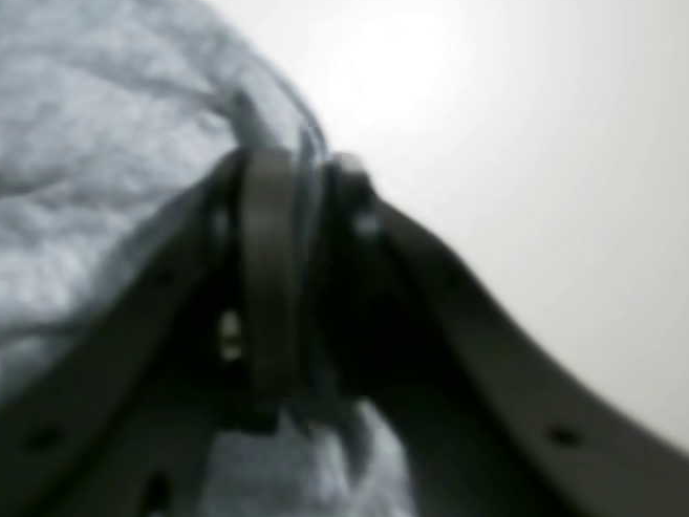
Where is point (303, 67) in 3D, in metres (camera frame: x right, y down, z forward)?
(-0.007, -0.034, 0.101)

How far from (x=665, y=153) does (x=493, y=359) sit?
9.8cm

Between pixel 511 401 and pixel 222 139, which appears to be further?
pixel 222 139

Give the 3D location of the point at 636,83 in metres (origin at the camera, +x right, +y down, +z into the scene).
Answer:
(0.066, -0.040, 0.134)

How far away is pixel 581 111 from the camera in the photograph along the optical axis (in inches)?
5.01

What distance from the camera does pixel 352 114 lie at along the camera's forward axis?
0.104 metres

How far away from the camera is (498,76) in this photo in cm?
11.8

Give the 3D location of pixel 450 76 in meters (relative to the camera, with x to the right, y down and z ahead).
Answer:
(0.021, -0.036, 0.114)

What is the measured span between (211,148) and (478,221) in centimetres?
5.4

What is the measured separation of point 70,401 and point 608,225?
114 millimetres

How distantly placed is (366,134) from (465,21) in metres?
0.033

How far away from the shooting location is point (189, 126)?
0.324 feet

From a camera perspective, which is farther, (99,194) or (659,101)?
(659,101)

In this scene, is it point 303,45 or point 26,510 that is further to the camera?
point 303,45

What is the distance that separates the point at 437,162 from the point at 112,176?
6.0 cm

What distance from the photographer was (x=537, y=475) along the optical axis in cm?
5.4

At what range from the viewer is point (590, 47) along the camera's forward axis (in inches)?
5.06

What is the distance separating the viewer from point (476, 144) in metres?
0.116

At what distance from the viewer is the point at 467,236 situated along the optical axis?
11.5 centimetres

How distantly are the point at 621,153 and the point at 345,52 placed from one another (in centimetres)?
6.9

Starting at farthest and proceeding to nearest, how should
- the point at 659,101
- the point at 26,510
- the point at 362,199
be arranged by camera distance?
the point at 659,101
the point at 362,199
the point at 26,510

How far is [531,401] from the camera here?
62mm

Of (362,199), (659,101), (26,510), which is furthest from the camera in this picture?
(659,101)
